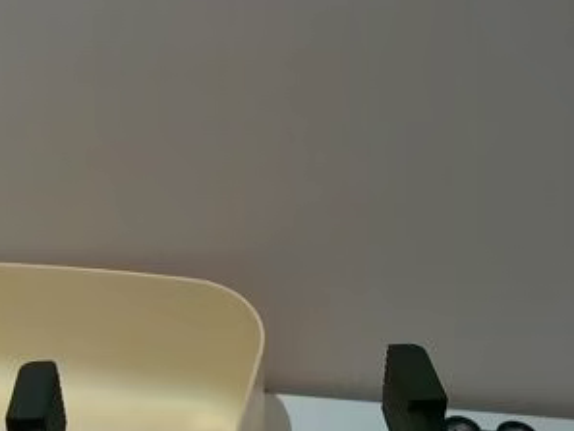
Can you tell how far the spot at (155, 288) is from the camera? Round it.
Its depth is about 40 centimeters.
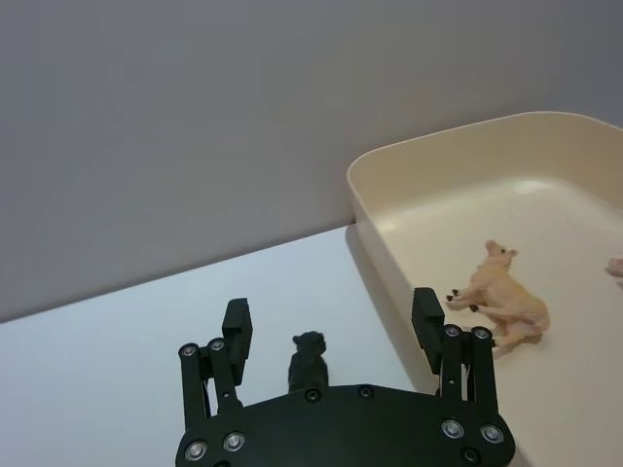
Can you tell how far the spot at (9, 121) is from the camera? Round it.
Its depth is about 28 centimeters.
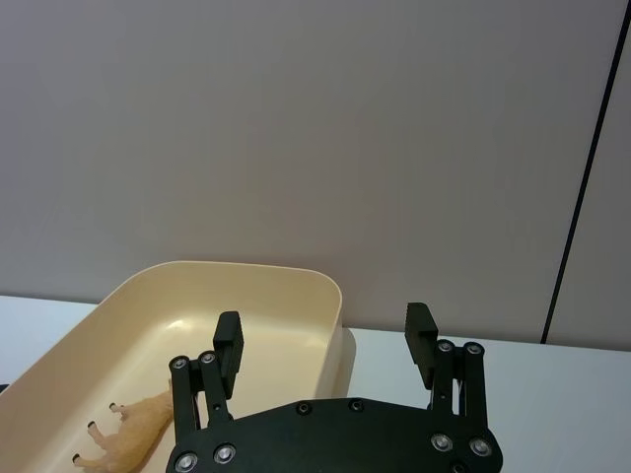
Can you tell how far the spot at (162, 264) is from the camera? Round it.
Its depth is about 44 centimeters.
